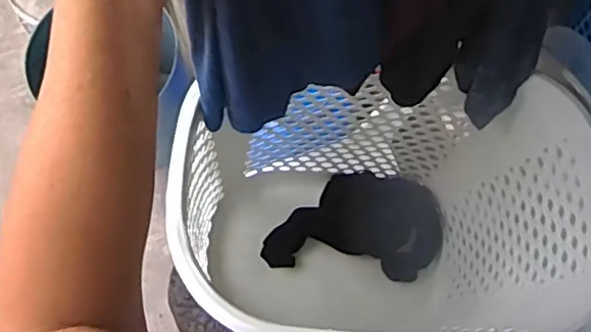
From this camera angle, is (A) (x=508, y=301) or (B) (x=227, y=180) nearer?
(A) (x=508, y=301)

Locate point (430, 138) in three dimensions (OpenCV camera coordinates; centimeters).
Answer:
(19.4, -4.0, 85.8)

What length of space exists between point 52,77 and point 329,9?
0.881 feet

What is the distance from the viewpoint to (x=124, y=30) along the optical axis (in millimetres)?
309

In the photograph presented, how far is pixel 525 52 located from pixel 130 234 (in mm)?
491

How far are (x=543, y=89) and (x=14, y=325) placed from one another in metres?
0.577

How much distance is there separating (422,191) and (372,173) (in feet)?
0.289

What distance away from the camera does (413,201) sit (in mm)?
1001

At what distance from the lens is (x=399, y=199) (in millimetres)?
1008

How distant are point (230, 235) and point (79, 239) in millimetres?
649

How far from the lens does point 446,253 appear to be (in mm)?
967

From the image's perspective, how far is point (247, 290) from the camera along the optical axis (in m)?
0.941

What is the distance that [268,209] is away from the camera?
0.989 metres

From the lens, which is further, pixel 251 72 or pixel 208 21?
pixel 251 72

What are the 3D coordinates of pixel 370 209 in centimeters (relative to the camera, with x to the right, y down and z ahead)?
(12.5, 7.4, 100.6)

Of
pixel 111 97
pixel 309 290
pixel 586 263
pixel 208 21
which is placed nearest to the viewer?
pixel 111 97

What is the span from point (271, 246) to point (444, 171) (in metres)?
0.301

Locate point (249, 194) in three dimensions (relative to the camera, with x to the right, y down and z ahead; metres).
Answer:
(-0.075, 0.047, 0.984)

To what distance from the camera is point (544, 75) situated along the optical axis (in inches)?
25.81

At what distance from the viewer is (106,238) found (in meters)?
0.320

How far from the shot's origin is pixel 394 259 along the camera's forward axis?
38.96 inches

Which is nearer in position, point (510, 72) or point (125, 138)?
point (125, 138)

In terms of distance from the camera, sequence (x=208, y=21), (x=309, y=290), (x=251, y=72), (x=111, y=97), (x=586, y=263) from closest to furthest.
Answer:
(x=111, y=97) → (x=208, y=21) → (x=251, y=72) → (x=586, y=263) → (x=309, y=290)
